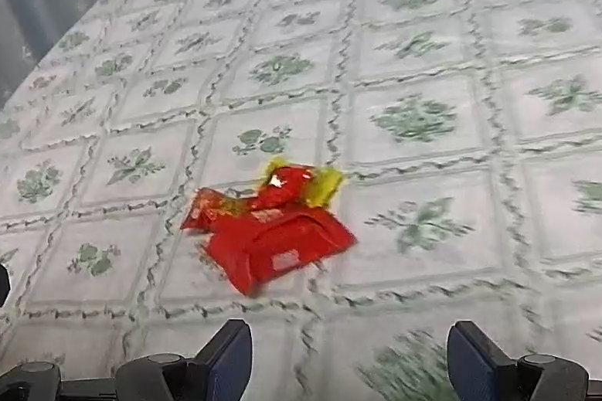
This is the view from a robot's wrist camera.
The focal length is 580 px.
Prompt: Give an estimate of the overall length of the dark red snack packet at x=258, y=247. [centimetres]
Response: approximately 6 cm

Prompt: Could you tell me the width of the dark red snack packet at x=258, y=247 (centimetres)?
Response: approximately 3 cm

